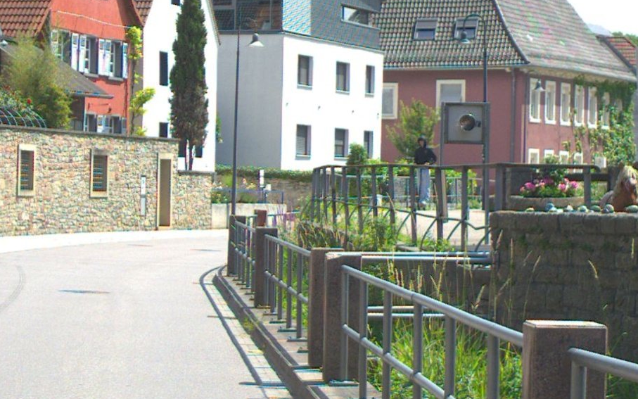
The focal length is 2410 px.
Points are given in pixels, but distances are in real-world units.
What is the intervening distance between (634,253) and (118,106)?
5891 centimetres

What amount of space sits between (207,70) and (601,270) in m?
59.7

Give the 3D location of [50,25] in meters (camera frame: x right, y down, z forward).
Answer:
(-8.09, -5.20, 72.61)

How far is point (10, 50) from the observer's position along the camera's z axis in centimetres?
6238

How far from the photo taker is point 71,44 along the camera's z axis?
68.5 m

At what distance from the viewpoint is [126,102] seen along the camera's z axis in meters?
78.1

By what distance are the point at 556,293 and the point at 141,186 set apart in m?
52.5

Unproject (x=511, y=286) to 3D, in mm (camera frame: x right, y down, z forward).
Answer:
(1744, 786, 21978)

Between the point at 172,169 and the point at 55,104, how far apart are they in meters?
7.46

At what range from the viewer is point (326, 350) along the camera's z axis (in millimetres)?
24349

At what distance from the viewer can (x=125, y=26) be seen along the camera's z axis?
77.8 m

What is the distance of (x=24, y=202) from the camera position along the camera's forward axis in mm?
63697

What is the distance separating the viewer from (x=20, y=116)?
230ft

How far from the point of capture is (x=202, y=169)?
7727 centimetres

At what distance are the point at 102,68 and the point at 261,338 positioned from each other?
48116 millimetres

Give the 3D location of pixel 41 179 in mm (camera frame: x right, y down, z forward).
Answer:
(-7491, -530, 64920)

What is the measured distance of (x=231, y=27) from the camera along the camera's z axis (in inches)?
3122
